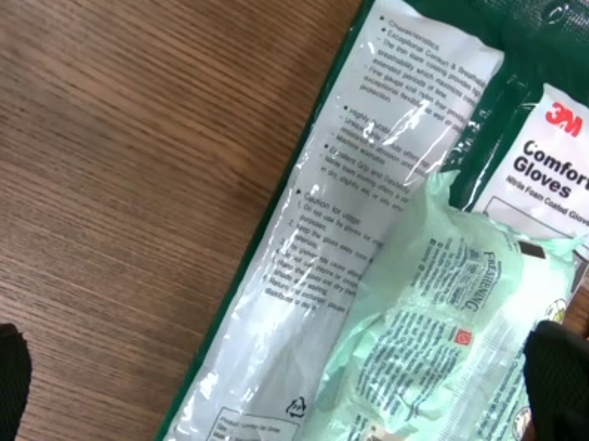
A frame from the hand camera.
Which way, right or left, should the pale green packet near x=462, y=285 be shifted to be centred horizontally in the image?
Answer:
left
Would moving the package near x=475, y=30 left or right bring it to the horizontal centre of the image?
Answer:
left
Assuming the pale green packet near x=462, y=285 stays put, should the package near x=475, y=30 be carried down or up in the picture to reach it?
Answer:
down
